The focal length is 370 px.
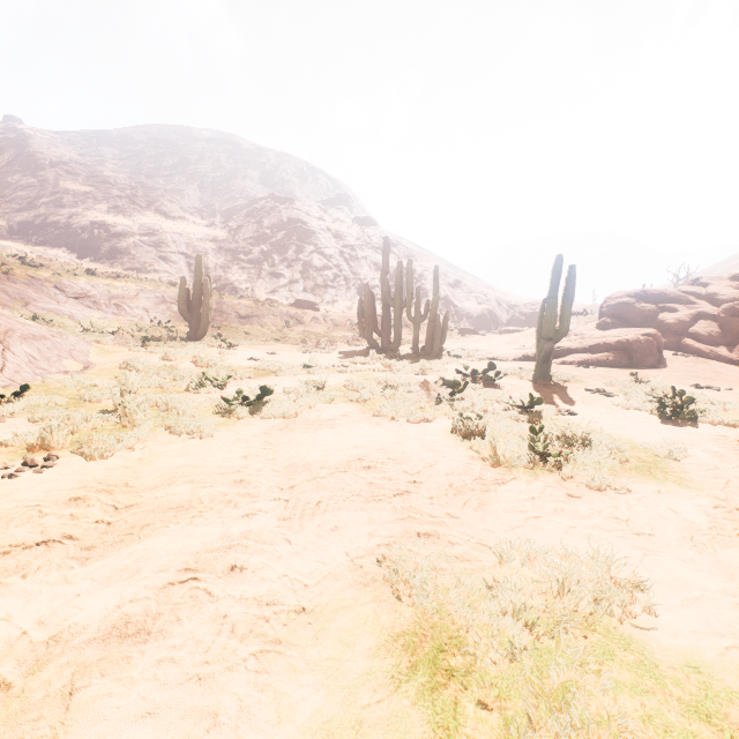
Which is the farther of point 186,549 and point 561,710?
point 186,549

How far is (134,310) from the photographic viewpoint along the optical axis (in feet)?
71.0

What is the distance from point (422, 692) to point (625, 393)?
9949 mm

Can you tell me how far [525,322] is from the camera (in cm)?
4366

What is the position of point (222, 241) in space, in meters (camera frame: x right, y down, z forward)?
(-21.04, -18.24, 52.81)

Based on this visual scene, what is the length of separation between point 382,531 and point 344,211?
72827 millimetres

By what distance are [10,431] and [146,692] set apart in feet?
17.6

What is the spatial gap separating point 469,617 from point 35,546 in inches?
119

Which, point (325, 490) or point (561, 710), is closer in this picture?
point (561, 710)

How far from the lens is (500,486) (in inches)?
154

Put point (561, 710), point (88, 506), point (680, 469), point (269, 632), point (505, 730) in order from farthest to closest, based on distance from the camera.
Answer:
point (680, 469)
point (88, 506)
point (269, 632)
point (561, 710)
point (505, 730)

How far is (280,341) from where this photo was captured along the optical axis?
22.0m

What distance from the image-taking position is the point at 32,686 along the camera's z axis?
1676mm

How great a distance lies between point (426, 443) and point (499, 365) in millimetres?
10075

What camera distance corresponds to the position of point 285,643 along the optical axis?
1.94 meters

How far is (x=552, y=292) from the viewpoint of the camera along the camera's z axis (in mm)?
10117

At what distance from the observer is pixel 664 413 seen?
23.5ft

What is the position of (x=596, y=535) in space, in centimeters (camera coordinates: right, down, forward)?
(185, 135, 302)

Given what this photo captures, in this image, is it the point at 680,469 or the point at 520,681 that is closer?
the point at 520,681

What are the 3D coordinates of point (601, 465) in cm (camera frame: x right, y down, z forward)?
(278, 116, 443)

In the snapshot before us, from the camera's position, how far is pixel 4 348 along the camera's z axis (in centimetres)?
776

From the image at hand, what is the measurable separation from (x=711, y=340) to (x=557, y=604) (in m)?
20.2

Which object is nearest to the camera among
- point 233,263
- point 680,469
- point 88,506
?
point 88,506
